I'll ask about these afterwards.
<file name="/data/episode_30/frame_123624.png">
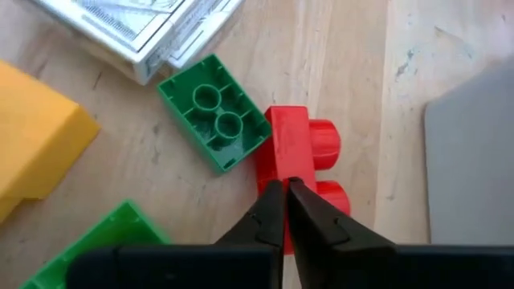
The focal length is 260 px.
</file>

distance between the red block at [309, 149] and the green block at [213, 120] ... 39 millimeters
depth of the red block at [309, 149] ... 102 millimeters
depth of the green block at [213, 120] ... 99 millimeters
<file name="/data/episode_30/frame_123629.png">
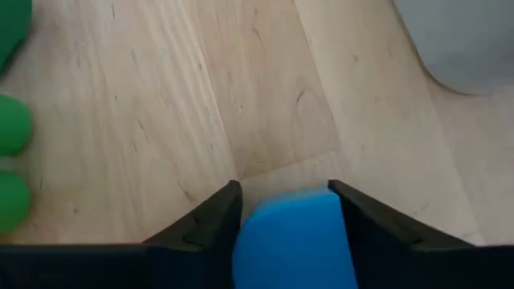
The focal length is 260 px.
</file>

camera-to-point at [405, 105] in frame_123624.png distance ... 146 millimeters
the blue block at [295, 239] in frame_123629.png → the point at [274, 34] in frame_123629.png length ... 88 millimeters
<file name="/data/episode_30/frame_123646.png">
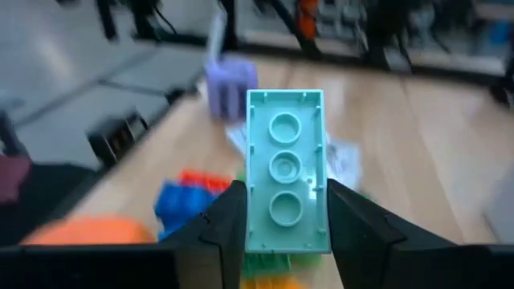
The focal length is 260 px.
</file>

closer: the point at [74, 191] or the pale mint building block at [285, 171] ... the pale mint building block at [285, 171]
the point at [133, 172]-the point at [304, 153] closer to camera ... the point at [304, 153]
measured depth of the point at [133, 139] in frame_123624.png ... 101 millimeters
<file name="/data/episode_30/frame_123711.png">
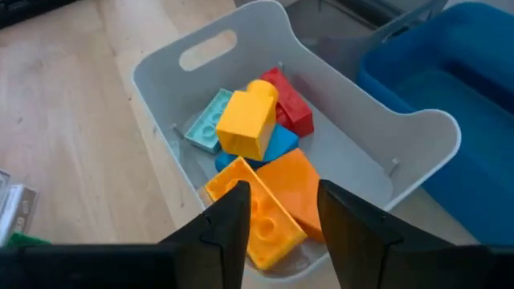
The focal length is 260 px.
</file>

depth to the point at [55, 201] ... 238 millimeters
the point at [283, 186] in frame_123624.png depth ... 102 millimeters
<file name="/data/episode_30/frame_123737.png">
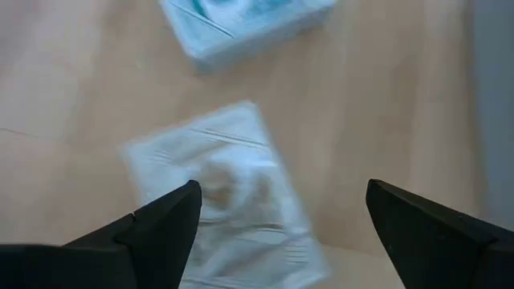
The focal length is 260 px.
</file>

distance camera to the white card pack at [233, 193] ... 127 millimeters
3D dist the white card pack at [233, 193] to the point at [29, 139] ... 113 millimeters
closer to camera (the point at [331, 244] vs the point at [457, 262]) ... the point at [457, 262]
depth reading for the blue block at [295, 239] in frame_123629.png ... 83 millimeters
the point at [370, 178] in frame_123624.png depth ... 132 millimeters
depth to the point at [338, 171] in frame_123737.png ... 148 millimeters
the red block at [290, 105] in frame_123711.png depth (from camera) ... 219 millimeters
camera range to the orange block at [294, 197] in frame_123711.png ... 176 millimeters
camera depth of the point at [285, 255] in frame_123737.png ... 127 millimeters
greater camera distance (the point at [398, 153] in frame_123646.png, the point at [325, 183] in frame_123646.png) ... the point at [398, 153] in frame_123646.png
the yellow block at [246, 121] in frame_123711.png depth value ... 176 millimeters
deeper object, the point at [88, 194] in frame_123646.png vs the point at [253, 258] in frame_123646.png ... the point at [88, 194] in frame_123646.png
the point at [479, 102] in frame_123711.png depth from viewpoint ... 231 millimeters
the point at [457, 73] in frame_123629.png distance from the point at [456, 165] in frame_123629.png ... 40 millimeters
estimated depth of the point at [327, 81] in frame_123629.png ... 117 millimeters
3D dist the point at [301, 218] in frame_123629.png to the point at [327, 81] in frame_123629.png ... 64 millimeters
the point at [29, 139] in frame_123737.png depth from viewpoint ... 136 millimeters
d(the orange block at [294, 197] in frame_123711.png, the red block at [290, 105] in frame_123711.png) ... 81 millimeters
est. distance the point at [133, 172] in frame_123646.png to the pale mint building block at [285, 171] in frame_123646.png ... 291 millimeters
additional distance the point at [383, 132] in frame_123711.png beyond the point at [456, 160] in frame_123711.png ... 33 millimeters
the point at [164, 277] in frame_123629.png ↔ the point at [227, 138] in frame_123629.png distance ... 78 millimeters
